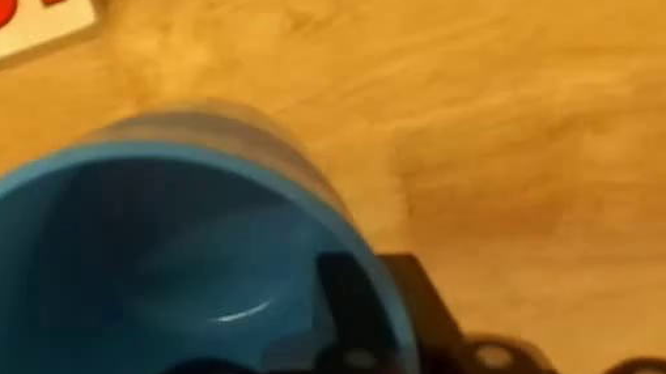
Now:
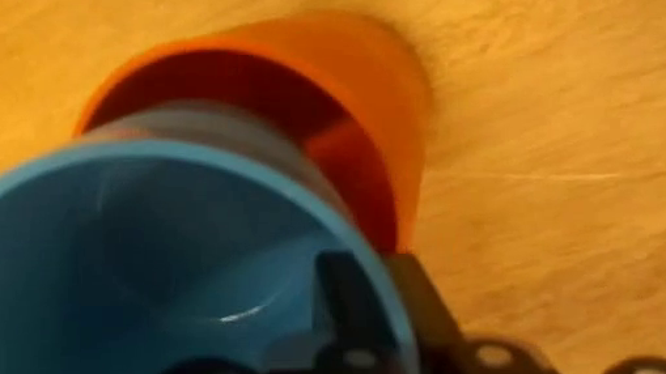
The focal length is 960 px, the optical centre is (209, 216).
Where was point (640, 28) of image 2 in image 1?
out of view
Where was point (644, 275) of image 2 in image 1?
out of view
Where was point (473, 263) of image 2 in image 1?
out of view
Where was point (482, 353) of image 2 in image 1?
on the gripper
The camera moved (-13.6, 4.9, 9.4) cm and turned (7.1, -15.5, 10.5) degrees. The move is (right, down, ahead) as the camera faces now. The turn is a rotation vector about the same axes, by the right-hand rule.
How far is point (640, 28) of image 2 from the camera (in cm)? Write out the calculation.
In image 1: out of view, so can't triangulate
Estimated depth ≈ 23.9 cm
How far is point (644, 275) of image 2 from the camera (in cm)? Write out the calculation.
In image 1: out of view, so can't triangulate
Estimated depth ≈ 26.0 cm
